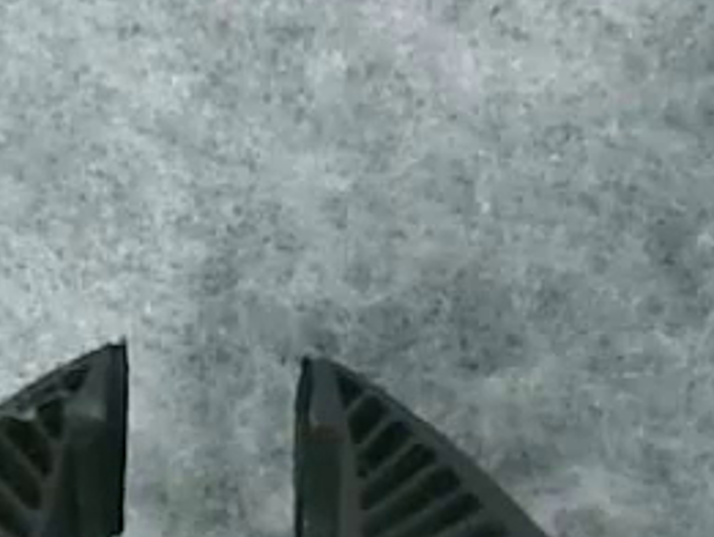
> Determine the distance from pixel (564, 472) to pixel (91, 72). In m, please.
0.070 meters
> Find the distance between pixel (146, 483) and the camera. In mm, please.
142 millimeters
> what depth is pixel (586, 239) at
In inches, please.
5.6 inches
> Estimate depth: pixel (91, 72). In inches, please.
5.6 inches
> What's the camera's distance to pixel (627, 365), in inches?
5.6 inches
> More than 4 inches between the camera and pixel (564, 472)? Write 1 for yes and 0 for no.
1
